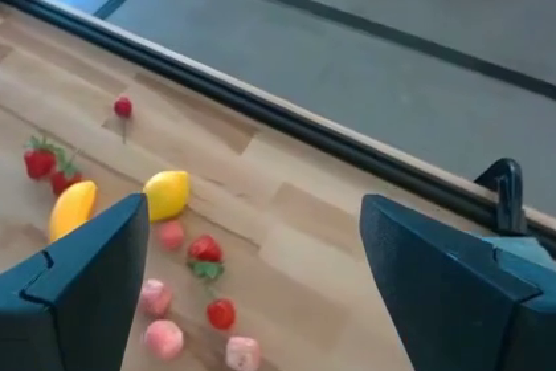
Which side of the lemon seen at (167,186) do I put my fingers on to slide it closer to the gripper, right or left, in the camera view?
Left.
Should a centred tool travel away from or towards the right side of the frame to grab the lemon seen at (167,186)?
Away from.
